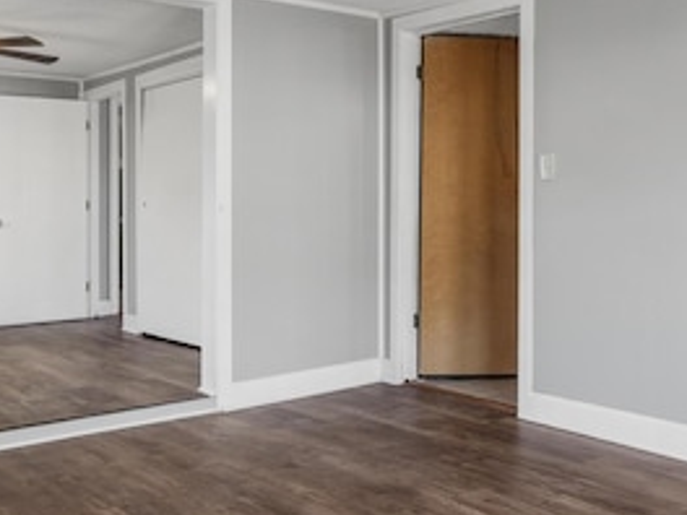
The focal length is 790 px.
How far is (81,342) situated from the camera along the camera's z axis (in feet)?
20.8

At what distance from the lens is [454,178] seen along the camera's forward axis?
16.1 feet

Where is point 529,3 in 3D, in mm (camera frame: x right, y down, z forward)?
(961, -1309, 3948)

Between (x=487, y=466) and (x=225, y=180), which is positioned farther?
(x=225, y=180)

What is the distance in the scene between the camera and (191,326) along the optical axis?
20.1 ft

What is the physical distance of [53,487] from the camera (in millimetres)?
3161

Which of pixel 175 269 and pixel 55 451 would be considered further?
pixel 175 269

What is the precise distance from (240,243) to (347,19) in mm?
1519

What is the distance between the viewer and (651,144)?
11.4 ft

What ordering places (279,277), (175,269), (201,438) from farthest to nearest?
(175,269), (279,277), (201,438)

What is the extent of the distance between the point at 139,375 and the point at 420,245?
1.93 m

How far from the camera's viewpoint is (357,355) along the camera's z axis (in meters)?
4.85

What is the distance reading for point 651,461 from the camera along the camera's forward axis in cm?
338

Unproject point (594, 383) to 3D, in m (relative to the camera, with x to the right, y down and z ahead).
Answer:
(1.20, 0.59, 3.75)

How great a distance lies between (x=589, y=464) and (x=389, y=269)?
192 centimetres

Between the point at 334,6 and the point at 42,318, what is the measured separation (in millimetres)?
4336

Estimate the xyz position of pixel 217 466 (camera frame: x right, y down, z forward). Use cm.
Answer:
(-52, 87, 338)

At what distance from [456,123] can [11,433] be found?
3.01m

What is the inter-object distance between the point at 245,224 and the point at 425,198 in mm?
1188

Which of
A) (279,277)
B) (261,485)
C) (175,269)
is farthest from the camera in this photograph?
(175,269)

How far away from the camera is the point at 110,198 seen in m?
7.39

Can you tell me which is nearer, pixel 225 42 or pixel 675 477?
pixel 675 477

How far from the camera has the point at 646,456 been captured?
3.45 meters
